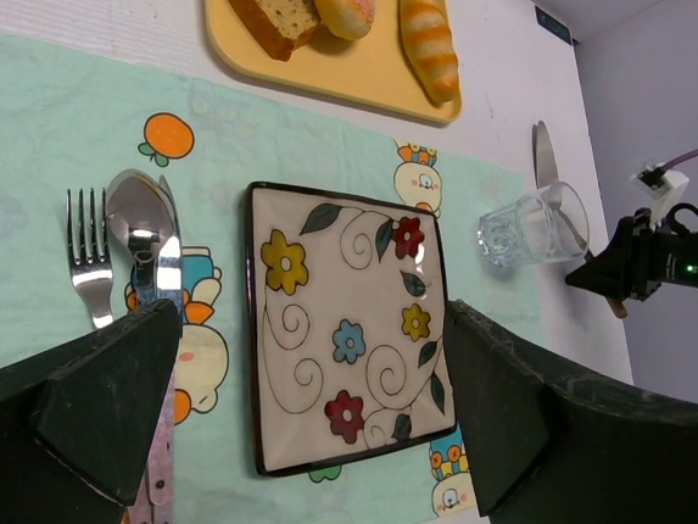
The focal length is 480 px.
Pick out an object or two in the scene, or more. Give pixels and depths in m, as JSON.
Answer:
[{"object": "plate", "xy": [347, 327], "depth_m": 0.395}, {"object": "spoon", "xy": [128, 205], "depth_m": 0.299}, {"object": "fork", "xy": [89, 254], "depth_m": 0.285}]

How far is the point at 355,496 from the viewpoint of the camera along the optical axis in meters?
0.381

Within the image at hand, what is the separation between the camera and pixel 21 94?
0.914 ft

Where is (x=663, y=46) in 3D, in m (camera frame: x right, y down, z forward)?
(0.499, -0.342, 0.775)

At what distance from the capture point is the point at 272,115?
1.292 feet

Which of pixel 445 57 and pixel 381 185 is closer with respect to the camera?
pixel 381 185

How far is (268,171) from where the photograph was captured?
15.02 inches

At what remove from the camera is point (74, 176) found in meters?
0.290

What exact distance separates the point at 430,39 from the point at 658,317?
1.876 feet

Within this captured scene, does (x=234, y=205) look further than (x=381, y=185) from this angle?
No

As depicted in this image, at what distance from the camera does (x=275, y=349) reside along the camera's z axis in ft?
1.132

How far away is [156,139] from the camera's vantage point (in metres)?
0.327

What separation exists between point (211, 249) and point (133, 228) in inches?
2.27

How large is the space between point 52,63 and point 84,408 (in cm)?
29.1

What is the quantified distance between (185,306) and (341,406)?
0.145 meters

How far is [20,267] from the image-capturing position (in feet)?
0.863

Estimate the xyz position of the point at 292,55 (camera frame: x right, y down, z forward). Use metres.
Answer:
(-0.050, -0.183, 0.418)

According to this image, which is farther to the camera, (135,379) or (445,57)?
(445,57)
